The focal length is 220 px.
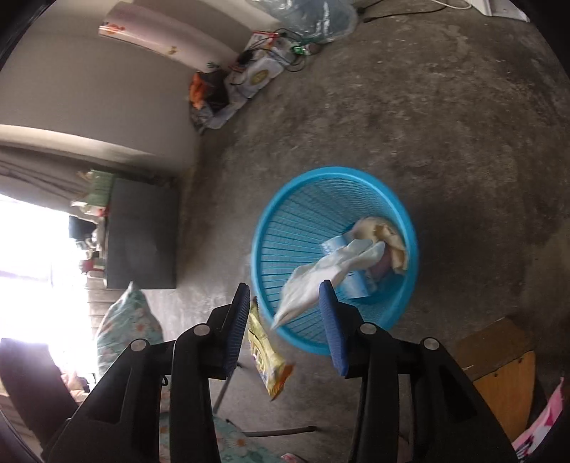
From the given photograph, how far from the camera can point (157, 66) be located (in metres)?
0.827

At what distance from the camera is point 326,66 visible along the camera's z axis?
0.555m

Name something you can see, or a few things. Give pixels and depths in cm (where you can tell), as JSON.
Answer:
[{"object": "basket", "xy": [285, 221], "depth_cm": 36.6}, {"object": "white cloth", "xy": [320, 274]}, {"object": "wrapper", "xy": [265, 356]}]

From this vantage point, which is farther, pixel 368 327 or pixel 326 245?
pixel 326 245

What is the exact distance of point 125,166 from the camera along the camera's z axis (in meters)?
0.955

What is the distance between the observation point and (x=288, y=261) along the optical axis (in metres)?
0.390

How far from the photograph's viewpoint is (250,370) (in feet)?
2.082

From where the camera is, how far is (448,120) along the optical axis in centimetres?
31.8

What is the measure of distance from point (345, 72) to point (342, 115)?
17.4 cm

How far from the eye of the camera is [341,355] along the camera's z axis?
70mm

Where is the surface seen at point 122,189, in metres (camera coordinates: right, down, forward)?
(-0.821, -0.233, 0.889)

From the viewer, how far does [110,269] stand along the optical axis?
2.728 feet

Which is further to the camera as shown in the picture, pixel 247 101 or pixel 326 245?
pixel 247 101

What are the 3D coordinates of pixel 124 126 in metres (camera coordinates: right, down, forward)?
(-0.783, -0.539, 0.774)

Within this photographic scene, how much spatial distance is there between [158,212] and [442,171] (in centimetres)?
121.7

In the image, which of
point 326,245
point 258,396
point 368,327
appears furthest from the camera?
point 258,396

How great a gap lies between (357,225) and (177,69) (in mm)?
1345

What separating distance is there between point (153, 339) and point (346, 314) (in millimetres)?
604
